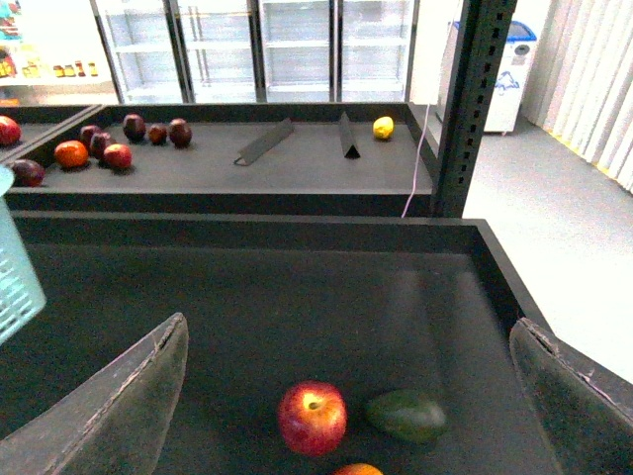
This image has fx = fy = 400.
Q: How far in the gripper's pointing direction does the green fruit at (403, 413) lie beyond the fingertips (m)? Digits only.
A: 0.222
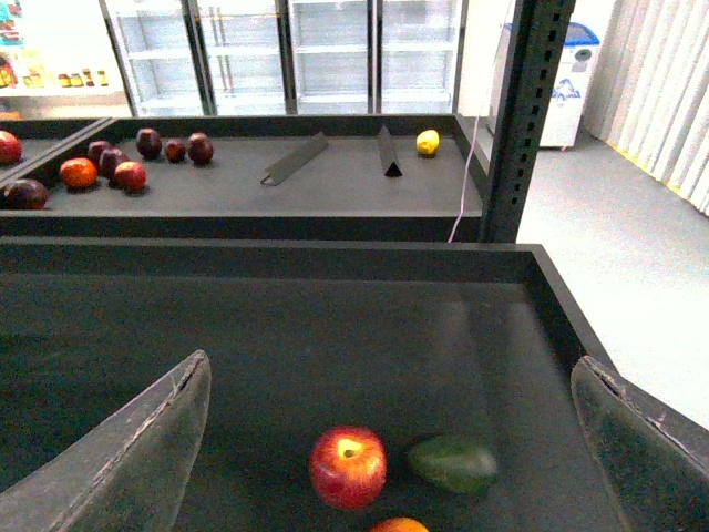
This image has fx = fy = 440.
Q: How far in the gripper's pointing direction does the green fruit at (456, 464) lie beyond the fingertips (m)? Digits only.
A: 0.220
